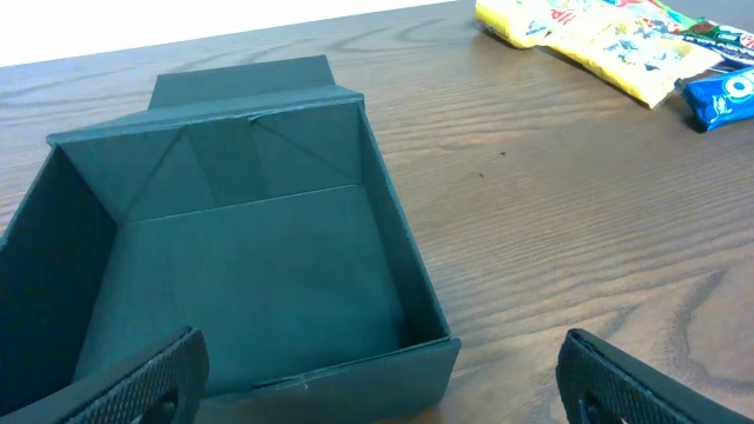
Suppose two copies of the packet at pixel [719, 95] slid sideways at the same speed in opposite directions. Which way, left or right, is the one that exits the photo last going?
left
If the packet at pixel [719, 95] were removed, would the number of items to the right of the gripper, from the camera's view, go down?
yes
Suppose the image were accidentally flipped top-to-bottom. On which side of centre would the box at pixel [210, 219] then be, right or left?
left
